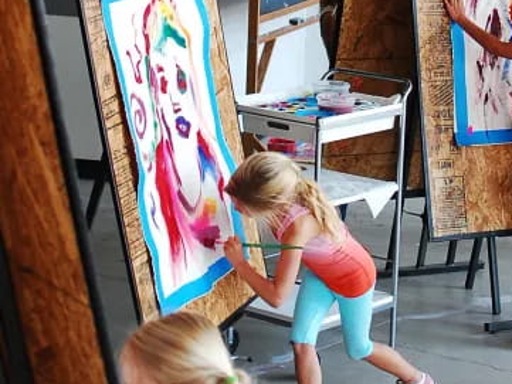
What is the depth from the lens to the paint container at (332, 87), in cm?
469.5
